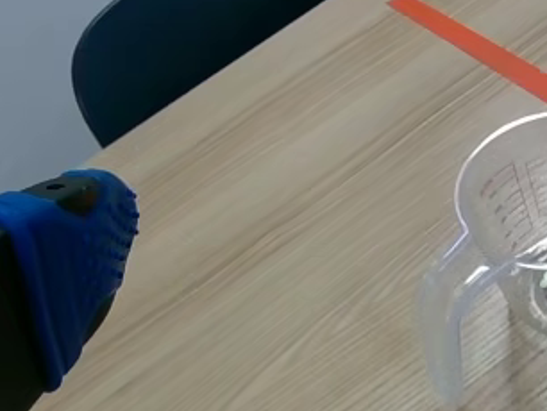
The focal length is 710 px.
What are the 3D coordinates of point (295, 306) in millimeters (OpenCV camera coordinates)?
(14, 62, 435)

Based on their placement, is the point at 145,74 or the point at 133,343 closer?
the point at 133,343

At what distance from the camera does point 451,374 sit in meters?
0.330

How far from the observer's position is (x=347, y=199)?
0.476m

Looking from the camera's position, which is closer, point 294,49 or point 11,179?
point 294,49

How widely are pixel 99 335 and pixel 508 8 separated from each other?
0.391 m

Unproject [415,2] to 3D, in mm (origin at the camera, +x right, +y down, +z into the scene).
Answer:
(122, -174, 589)

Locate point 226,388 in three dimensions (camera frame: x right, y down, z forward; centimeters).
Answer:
(-2.7, 10.7, 41.8)

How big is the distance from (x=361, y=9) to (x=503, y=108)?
201 mm

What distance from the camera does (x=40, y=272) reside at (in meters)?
0.099

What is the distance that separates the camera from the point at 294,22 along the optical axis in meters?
0.683

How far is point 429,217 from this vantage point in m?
0.436

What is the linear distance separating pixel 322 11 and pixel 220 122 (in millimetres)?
149

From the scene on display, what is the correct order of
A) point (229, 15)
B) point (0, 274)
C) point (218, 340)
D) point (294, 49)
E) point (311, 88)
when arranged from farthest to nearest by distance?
point (229, 15)
point (294, 49)
point (311, 88)
point (218, 340)
point (0, 274)

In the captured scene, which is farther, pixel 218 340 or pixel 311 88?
pixel 311 88

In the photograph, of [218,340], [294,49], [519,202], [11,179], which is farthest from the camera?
[11,179]

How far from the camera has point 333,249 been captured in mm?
452

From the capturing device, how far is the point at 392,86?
0.533 m

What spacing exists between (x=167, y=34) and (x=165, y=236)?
0.227 meters

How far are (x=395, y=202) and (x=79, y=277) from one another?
1.194 feet

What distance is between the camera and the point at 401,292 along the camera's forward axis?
1.340 feet

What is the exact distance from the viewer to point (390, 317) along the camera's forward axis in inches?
15.78

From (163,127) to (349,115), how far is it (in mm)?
180
